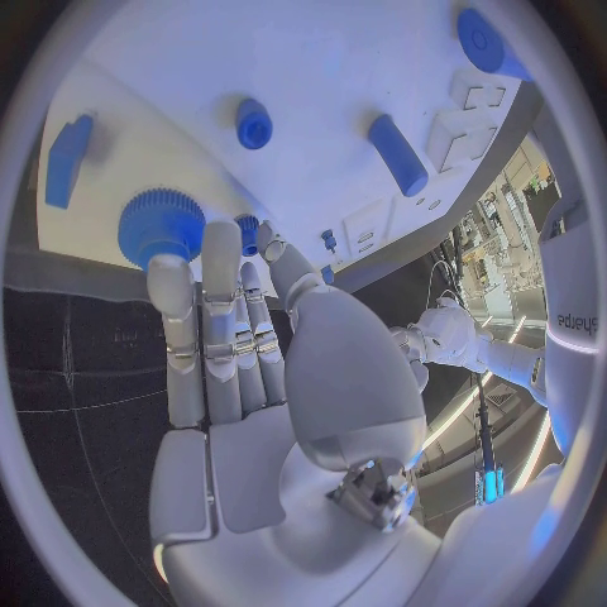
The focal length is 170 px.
**Give me the range from the camera to pixel [258, 168].**
7.7 cm.

**Give me the range from the camera to pixel [151, 245].**
7.4 cm.

**Give me the range from the camera to pixel [273, 213].**
11.6 cm.

**Give me the range from the camera to pixel [330, 230].**
18.4 cm.

